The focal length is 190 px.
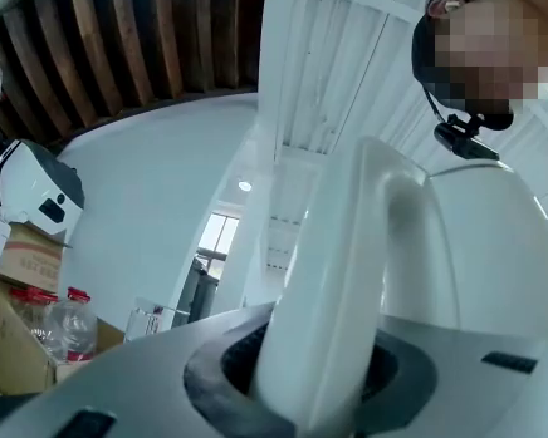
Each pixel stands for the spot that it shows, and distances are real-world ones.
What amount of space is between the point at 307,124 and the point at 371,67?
93.4 centimetres

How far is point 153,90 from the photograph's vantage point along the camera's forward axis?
1417 mm

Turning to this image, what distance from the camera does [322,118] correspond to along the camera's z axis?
6.156 feet

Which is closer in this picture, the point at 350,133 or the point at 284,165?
the point at 350,133

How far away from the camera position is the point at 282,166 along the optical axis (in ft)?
8.975

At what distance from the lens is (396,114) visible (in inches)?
61.29

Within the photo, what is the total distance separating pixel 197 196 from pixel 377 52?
72.91 inches

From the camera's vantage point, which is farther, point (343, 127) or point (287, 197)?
point (287, 197)

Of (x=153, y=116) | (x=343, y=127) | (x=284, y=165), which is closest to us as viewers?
(x=153, y=116)

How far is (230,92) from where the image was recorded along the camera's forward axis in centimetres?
157.3

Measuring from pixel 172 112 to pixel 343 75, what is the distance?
5.406ft

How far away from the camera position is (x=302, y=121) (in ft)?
6.532

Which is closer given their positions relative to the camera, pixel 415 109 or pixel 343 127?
pixel 415 109

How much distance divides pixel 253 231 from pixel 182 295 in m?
0.994

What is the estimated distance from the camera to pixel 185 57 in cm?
125.0

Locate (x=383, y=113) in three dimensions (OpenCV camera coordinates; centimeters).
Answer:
(112.2, -110.9, 159.8)

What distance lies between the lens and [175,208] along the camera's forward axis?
44.68 inches

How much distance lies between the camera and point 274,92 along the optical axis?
4.974ft

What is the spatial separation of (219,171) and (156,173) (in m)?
0.451

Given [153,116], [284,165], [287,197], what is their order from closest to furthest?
[153,116], [284,165], [287,197]

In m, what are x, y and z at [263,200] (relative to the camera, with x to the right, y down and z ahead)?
(-0.134, -0.230, 2.334)

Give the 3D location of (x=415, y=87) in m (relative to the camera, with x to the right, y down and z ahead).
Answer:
(1.293, -1.250, 1.241)

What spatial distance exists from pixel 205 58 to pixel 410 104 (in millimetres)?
1978
